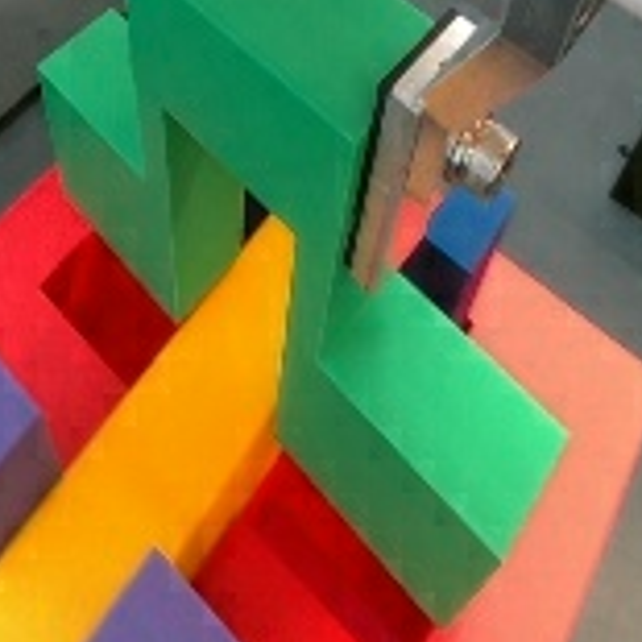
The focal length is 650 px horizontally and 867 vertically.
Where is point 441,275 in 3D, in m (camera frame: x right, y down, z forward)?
(0.036, -0.011, 0.205)

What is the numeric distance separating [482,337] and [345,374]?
10.8 centimetres

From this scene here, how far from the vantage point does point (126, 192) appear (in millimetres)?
192

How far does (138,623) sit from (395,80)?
10.0 cm

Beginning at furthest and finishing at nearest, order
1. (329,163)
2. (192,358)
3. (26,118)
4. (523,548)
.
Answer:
(26,118), (523,548), (192,358), (329,163)

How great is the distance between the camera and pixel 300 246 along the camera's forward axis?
14.2 cm

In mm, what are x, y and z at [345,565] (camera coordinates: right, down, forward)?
(8, 68, 250)

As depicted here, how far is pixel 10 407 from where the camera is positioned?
0.157 m

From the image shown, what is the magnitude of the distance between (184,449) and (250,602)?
0.140 feet

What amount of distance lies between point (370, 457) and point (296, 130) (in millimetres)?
70

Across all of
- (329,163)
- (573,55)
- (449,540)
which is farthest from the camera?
(573,55)

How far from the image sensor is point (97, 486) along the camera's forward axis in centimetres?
17.9

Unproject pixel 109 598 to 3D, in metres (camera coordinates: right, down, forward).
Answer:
(-0.055, 0.055, 0.167)

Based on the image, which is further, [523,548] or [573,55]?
[573,55]

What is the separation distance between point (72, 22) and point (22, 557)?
26.8 cm

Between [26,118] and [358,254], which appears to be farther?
[26,118]

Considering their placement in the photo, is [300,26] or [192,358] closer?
[300,26]

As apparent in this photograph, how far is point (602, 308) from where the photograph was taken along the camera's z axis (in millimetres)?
340

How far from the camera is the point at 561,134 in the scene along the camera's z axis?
390 millimetres

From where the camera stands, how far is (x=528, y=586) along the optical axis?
218 mm

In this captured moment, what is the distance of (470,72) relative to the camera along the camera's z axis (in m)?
0.104

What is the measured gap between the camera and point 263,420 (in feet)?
0.647

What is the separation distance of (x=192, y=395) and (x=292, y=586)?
0.178ft
